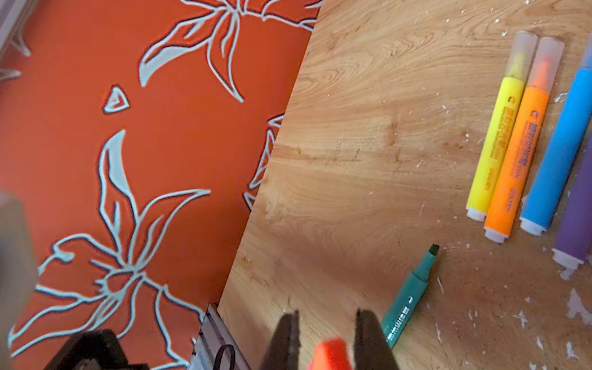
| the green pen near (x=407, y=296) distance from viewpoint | 29.0 cm |
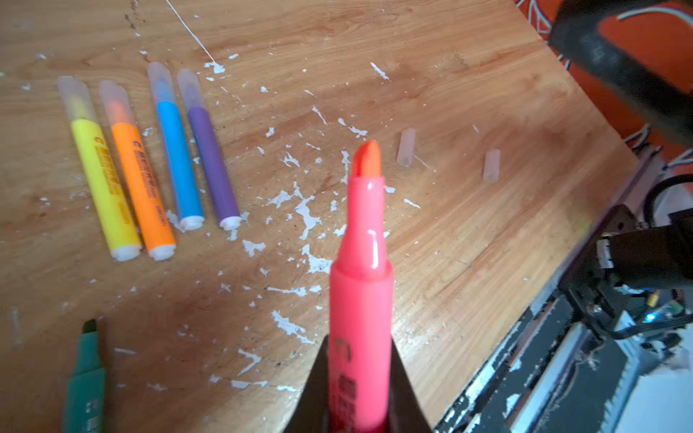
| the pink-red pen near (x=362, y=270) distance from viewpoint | 5.5 cm |
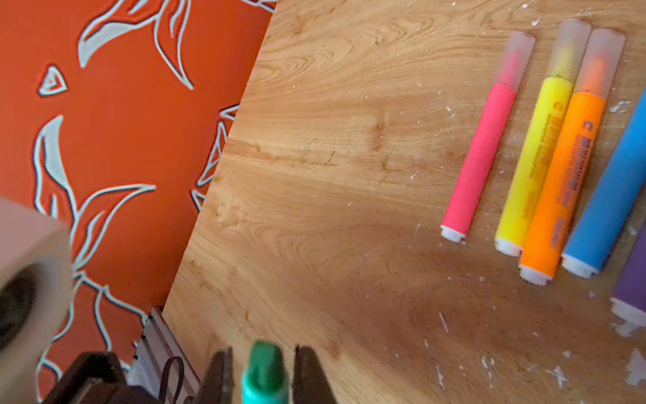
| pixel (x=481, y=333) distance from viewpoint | 25.1 cm |
